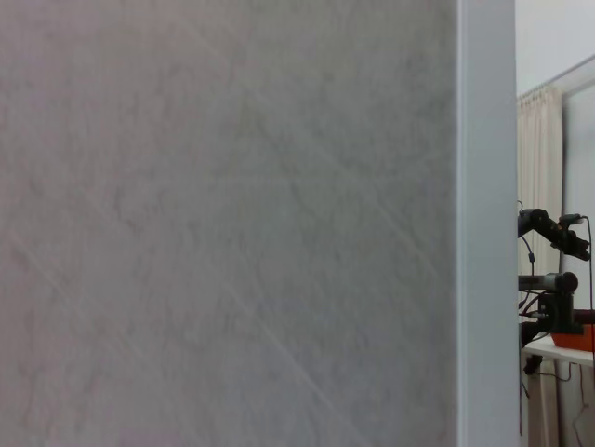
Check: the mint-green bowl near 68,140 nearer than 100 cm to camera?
mint-green bowl not visible
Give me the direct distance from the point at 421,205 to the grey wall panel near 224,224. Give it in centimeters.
about 19 cm
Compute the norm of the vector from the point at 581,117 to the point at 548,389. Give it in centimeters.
about 137 cm
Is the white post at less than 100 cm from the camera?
yes
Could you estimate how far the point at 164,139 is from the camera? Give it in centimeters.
about 50 cm
